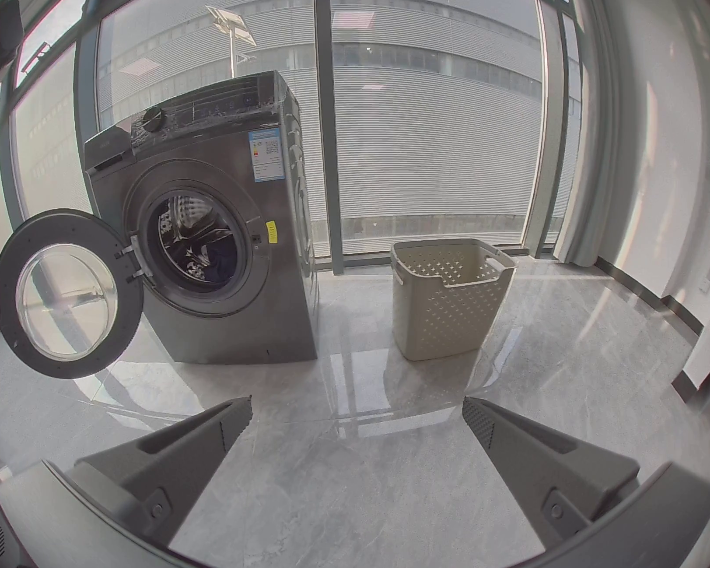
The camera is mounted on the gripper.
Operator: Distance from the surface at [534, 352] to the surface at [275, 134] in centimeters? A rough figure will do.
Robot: 111 cm
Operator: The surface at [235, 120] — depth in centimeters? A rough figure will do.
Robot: 37 cm
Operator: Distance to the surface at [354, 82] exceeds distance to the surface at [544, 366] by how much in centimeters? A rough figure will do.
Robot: 21 cm
